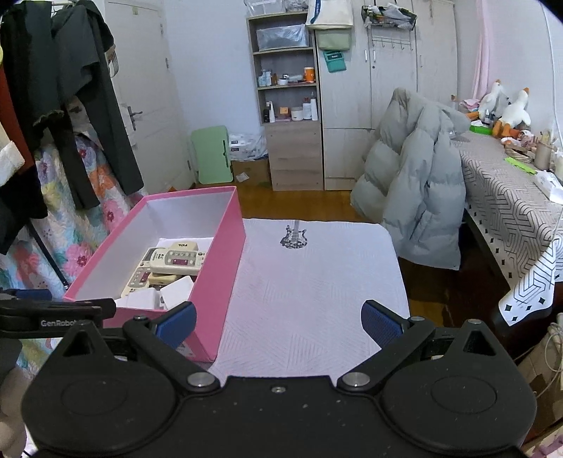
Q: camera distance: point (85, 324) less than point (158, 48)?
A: yep
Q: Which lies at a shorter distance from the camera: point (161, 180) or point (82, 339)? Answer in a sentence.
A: Comparing how far point (161, 180) and point (82, 339) are from the camera, the nearer is point (82, 339).
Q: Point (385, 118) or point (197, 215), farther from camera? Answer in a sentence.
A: Of point (385, 118) and point (197, 215), the one sitting further away is point (385, 118).
